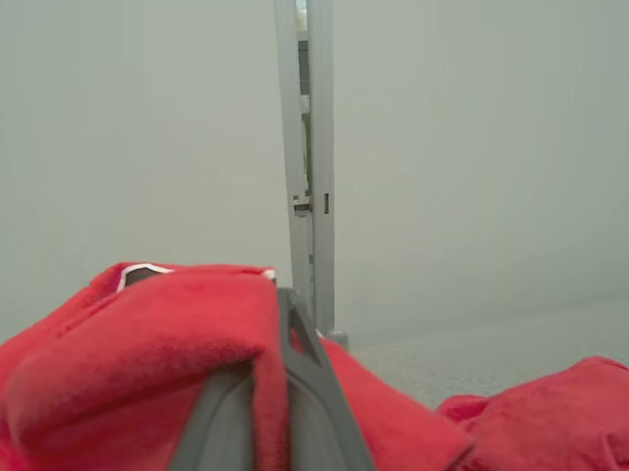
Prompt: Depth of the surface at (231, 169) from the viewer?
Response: Close to 68.2 centimetres.

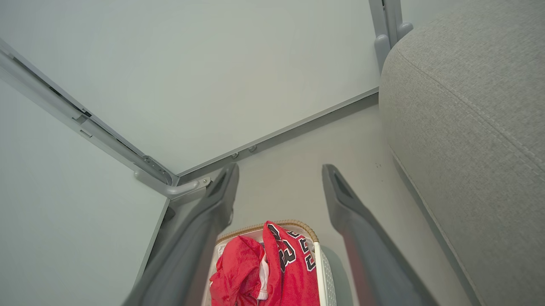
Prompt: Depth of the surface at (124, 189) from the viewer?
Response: Close to 71.3 centimetres.

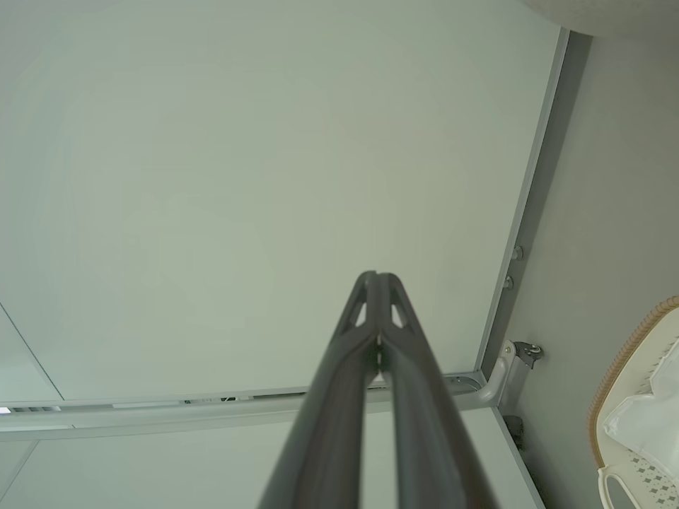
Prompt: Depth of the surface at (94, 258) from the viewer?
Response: Close to 74.3 centimetres.

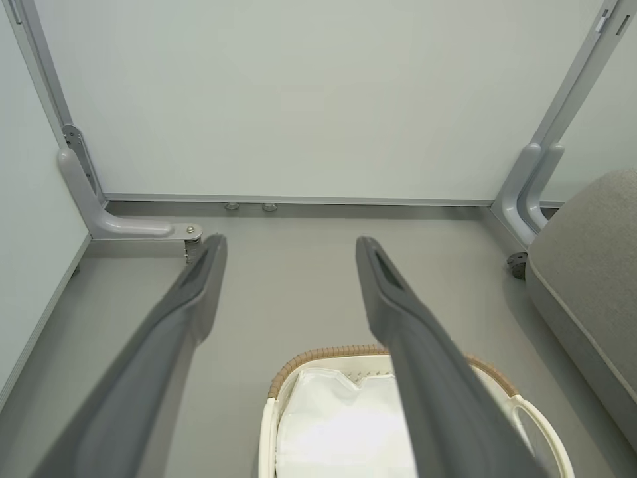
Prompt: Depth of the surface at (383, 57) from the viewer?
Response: Close to 56.4 centimetres.

